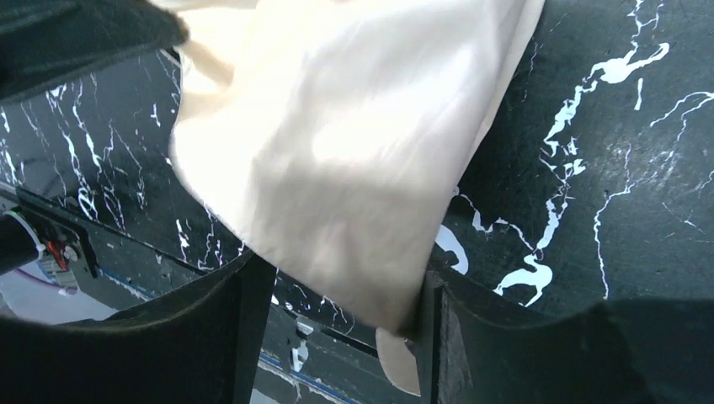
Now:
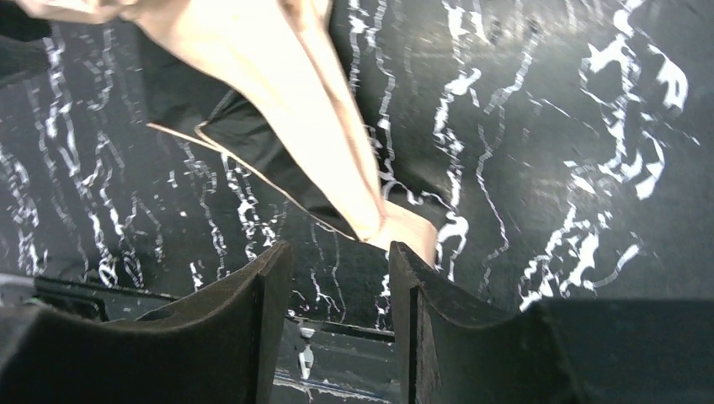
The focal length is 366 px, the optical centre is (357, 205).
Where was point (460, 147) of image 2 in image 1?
[579, 169]
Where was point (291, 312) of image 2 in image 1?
[289, 306]
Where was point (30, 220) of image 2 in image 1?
[1, 123]
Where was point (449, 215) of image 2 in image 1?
[528, 258]
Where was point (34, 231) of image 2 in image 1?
[6, 137]
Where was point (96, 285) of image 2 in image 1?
[77, 213]
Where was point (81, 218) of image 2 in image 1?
[54, 136]
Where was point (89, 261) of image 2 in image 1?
[67, 186]
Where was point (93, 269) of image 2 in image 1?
[72, 197]
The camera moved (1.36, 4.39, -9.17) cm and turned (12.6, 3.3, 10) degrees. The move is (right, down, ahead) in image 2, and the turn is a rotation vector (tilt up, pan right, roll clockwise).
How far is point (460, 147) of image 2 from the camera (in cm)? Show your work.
Match in image 1: (579, 169)
Lens distortion: small
Without the rotation = (579, 169) rotated by (-12.6, -3.3, -10) degrees = (547, 214)
Disparity in x = 547 - 460 = 87 px
Pixels from centre = 547 - 357 = 190 px
Depth = (focal length * move right - pixels from centre * move ahead) / disparity = (366 * 1.36 - 190 * (-9.17)) / 87 = (497.76 - (-1742.3)) / 87 = 2240.06 / 87 = 25.7 cm
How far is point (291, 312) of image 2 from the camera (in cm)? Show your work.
Match in image 1: (289, 306)
Lens distortion: small
Without the rotation = (289, 306) rotated by (-12.6, -3.3, -10) degrees = (288, 415)
Disparity in y = 415 - 312 = 103 px
Pixels from centre = 415 - 205 = 210 px
Depth = (focal length * move down - pixels from centre * move ahead) / disparity = (366 * 4.39 - 210 * (-9.17)) / 103 = (1606.74 - (-1925.7)) / 103 = 3532.44 / 103 = 34.3 cm
